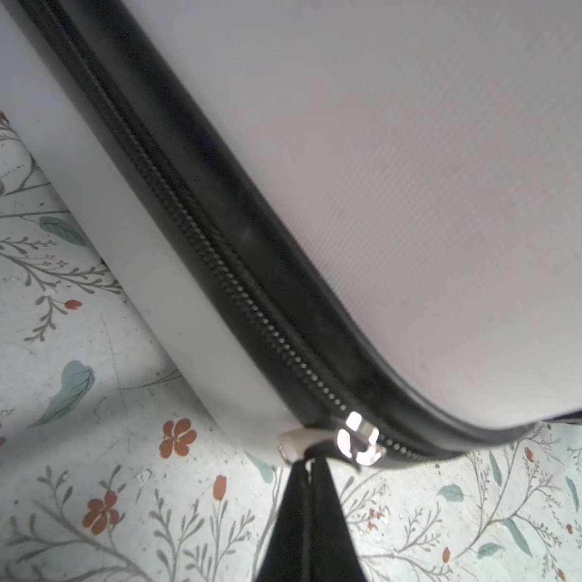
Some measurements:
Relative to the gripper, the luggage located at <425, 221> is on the right.
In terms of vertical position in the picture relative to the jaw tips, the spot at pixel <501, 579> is further down.
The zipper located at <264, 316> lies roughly 5.0 cm from the fingertips.
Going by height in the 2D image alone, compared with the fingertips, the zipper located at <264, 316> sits higher.
